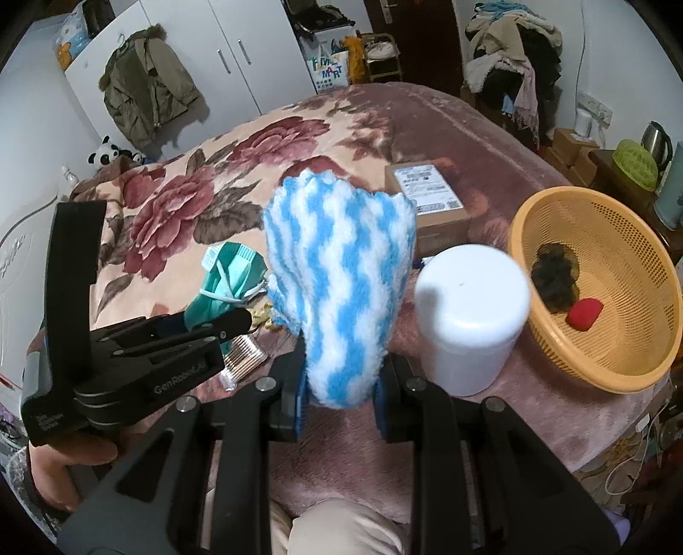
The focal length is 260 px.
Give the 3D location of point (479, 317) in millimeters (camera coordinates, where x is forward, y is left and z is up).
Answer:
(165, -100, -33)

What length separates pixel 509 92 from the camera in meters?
0.974

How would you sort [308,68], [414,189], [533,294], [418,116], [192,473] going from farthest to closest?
[308,68]
[418,116]
[414,189]
[533,294]
[192,473]

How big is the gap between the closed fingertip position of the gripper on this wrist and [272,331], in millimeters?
275

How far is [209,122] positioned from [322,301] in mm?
1873

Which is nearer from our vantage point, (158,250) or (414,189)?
(414,189)

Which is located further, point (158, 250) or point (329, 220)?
point (158, 250)

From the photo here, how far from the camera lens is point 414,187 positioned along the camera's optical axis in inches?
14.88

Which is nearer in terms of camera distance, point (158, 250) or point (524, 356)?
point (524, 356)

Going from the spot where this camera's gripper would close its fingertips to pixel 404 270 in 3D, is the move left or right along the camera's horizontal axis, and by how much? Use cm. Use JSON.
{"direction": "right", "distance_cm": 2.4}

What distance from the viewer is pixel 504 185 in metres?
0.402

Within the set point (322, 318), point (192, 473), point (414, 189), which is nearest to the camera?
point (192, 473)

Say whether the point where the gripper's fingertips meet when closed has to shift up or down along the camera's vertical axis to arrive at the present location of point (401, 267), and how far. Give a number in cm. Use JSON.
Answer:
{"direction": "up", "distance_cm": 3.8}

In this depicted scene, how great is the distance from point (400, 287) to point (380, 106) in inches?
32.70

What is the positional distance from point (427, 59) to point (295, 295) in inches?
101.82

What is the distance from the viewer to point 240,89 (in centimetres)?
130.4

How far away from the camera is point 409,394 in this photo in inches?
2.95

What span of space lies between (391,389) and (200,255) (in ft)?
1.999

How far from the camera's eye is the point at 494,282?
17.6 cm

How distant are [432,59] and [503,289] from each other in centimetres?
253.3

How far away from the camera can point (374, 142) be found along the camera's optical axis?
0.602 m

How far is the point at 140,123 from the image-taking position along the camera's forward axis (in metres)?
1.117

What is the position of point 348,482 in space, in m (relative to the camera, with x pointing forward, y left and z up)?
(0.225, -0.012, -0.236)

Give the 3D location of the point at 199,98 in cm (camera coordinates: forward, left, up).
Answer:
(125.4, 89.4, 112.4)

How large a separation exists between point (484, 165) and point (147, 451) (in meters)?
0.603

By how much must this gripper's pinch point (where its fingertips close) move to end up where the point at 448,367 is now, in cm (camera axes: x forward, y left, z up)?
(7.4, -9.5, -4.6)

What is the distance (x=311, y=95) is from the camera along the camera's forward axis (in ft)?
4.798
